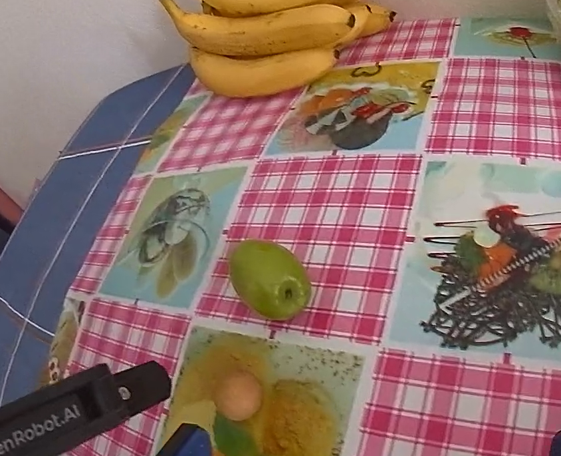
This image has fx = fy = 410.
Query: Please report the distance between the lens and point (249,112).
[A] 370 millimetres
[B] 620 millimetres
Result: [A]
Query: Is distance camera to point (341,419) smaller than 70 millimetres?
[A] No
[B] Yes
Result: [A]
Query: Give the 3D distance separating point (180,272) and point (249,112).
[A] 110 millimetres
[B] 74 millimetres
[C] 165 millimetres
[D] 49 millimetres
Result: [C]
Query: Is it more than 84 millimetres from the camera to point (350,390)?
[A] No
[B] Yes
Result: [B]
